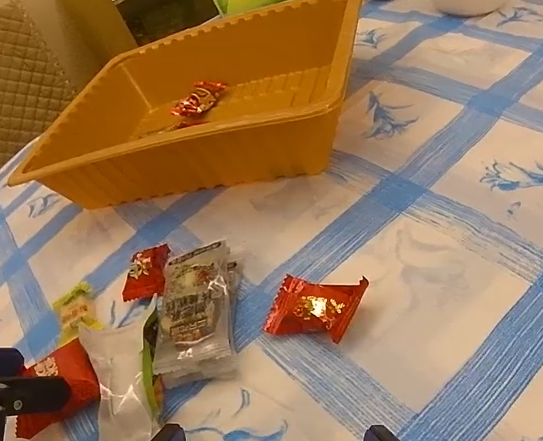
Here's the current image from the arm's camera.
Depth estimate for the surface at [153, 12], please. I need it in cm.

137.8 cm.

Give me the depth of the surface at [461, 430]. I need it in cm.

17.6 cm.

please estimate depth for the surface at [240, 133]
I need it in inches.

11.7 in.

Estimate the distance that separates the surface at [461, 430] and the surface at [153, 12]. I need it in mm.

1471 mm.

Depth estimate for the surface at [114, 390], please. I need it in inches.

8.9 in.

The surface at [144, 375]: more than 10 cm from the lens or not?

Yes.

